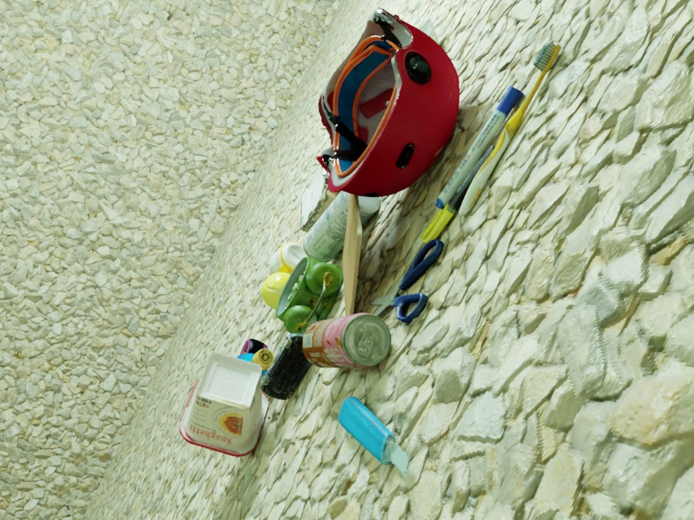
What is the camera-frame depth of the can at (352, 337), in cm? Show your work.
Opposite edges: (302, 340), (391, 340)
Real size parallel to the image plane ~ 9.9 cm
Size in pixels = 391 - 302 = 89 px
Focal length ~ 740 px
Distance from the camera = focal length * real size / size in pixels = 740 * 9.9 / 89 = 82.3 cm
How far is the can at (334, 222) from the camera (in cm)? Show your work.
Opposite edges: (366, 196), (311, 257)
Real size parallel to the image plane ~ 12.4 cm
Size in pixels = sqrt((366 - 311)**2 + (257 - 196)**2) = 82 px
Distance from the camera = focal length * real size / size in pixels = 740 * 12.4 / 82 = 111.9 cm
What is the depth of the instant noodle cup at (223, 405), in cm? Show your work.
Opposite edges: (238, 357), (212, 450)
Real size parallel to the image plane ~ 13.7 cm
Size in pixels = sqrt((238 - 212)**2 + (450 - 357)**2) = 97 px
Distance from the camera = focal length * real size / size in pixels = 740 * 13.7 / 97 = 104.5 cm
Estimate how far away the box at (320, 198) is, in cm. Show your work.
Opposite edges: (328, 174), (302, 229)
Real size parallel to the image plane ~ 10.6 cm
Size in pixels = sqrt((328 - 302)**2 + (229 - 174)**2) = 61 px
Distance from the camera = focal length * real size / size in pixels = 740 * 10.6 / 61 = 128.6 cm
